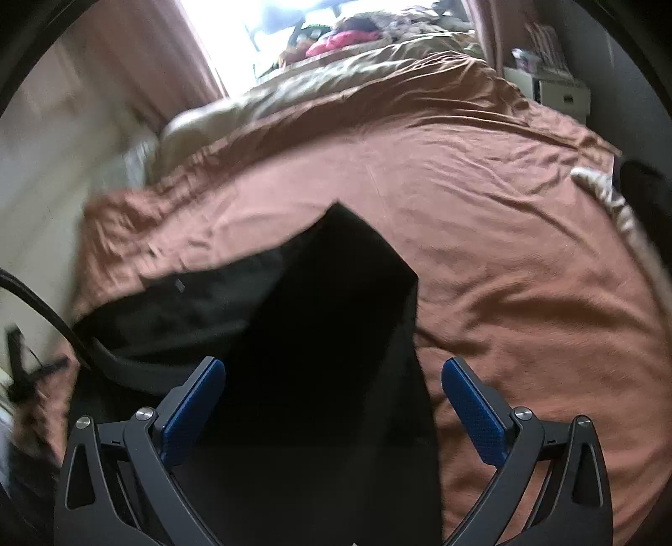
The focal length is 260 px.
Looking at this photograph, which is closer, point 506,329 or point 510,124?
point 506,329

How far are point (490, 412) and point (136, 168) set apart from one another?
1.34 m

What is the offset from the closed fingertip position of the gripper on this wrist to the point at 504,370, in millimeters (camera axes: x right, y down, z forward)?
(165, 51, 76)

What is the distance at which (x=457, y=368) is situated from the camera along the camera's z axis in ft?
0.32

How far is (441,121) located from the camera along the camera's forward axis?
1.676 ft

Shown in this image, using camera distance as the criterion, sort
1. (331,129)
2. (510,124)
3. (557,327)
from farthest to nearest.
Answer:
1. (331,129)
2. (510,124)
3. (557,327)

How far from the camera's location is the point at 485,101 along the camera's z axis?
461 mm

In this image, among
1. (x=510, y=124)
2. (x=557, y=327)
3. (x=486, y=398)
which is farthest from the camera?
(x=510, y=124)

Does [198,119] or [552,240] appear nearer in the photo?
[552,240]

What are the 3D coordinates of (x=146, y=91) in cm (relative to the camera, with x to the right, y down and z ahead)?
(-110.3, -111.5, 93.9)

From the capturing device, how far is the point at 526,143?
0.39 m

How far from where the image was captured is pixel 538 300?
0.23 meters

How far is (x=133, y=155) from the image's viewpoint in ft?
2.83

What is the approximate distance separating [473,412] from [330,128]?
0.71 m

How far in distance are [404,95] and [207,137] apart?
74.8cm

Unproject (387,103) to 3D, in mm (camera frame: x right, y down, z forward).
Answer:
(141, -462, 568)

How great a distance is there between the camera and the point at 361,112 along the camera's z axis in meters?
0.59

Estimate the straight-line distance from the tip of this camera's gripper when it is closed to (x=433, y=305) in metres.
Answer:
0.19

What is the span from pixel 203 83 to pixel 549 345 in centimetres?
166.9

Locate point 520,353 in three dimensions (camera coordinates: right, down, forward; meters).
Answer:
(0.187, 0.073, 0.207)

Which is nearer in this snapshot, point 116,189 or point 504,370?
point 504,370

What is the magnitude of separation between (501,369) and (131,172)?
1.37 m

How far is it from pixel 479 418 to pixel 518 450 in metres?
0.03

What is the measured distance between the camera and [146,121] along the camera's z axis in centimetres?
109.1

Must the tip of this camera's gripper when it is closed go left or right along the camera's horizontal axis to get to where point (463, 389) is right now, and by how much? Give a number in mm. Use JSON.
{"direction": "right", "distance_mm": 51}

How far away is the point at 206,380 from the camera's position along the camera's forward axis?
0.09m

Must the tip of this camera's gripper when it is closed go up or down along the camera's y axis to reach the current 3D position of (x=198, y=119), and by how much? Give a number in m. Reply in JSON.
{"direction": "up", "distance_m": 0.700}
